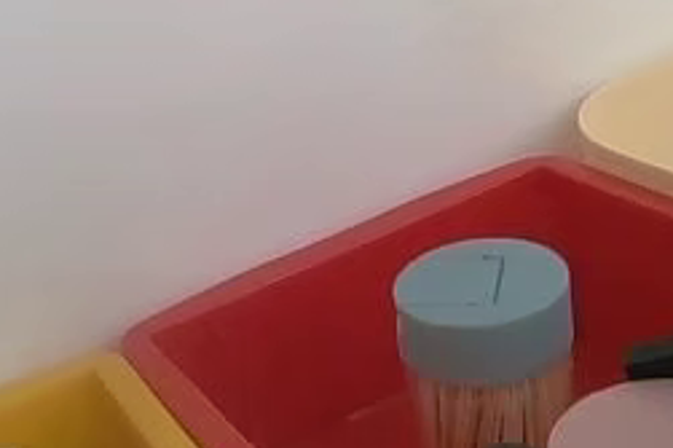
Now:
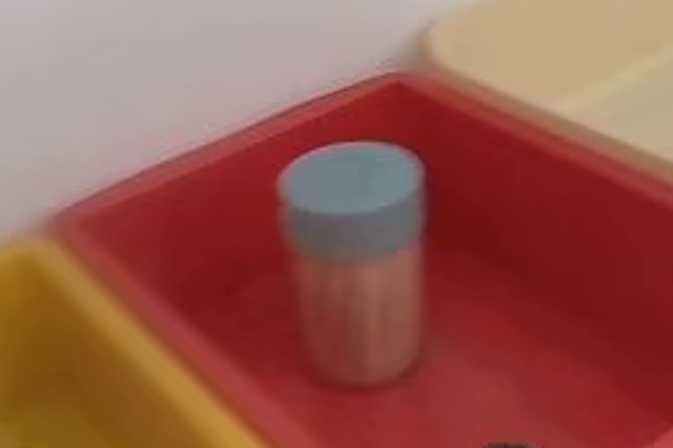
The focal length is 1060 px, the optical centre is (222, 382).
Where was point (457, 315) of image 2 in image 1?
hidden
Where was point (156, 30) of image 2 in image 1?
[247, 113]
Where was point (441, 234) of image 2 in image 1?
[594, 347]
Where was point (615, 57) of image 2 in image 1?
out of view
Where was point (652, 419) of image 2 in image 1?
out of view
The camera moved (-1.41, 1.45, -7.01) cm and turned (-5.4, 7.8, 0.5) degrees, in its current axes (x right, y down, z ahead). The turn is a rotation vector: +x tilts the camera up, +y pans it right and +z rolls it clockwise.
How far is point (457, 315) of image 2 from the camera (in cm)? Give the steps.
Same point in image 1: hidden, so can't triangulate
Depth ≈ 45.2 cm
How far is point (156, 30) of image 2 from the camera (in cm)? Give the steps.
Same point in image 1: (247, 113)
Lens distortion: small
Without the rotation = (247, 113) rotated by (5.4, -7.8, -0.5) degrees = (98, 2)
Disparity in x = 98 - 156 = -58 px
Pixels from centre = 98 - 222 = -124 px
Depth = (focal length · move right - pixels from centre · move ahead) / disparity = (1060 · (-1.41) - (-124) · (-7.01)) / (-58) = (-1494.6 - 869.24) / (-58) = -2363.84 / (-58) = 40.8 cm
